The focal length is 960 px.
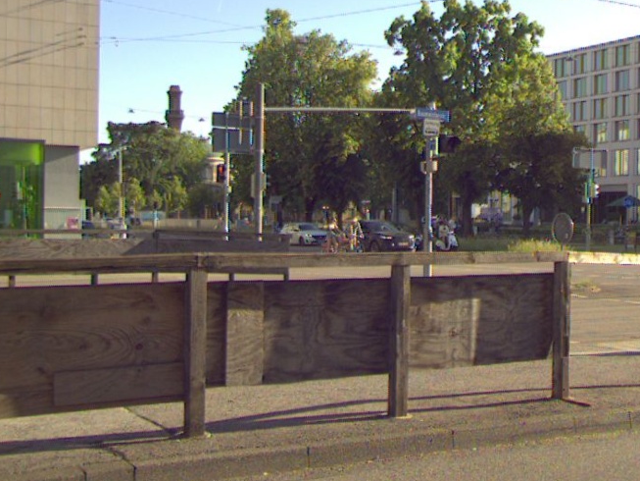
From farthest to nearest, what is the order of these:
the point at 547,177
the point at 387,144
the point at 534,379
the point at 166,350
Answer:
1. the point at 387,144
2. the point at 547,177
3. the point at 534,379
4. the point at 166,350

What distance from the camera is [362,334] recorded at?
644 centimetres

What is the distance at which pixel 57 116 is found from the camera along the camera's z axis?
3915 centimetres

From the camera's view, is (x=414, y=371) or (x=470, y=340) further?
(x=414, y=371)

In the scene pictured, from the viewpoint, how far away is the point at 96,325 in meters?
5.64

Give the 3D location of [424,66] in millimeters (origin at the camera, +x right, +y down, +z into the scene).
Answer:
(7217, -11340, 64772)

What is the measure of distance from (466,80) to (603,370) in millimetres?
58732

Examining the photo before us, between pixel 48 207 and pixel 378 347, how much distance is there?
34.4 meters

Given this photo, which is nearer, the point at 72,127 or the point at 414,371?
the point at 414,371

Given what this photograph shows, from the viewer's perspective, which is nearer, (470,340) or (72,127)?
(470,340)

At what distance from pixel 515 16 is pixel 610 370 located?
6231 cm

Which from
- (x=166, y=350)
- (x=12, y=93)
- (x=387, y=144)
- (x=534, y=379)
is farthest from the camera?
(x=387, y=144)

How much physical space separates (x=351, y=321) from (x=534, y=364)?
3026 millimetres

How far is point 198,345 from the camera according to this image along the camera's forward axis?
5.84 meters

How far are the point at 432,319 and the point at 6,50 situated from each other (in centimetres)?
3499

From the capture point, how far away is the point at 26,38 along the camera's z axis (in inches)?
1520

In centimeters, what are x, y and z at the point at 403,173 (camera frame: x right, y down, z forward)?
(628, -479, 7127)

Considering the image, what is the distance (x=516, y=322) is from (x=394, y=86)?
61.3 metres

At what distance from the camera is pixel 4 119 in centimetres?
3836

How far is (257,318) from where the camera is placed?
6092 millimetres

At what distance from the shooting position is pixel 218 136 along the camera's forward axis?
34909mm

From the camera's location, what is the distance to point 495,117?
2332 inches

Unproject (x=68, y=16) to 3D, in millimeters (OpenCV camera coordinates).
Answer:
(-9989, -8616, 39233)
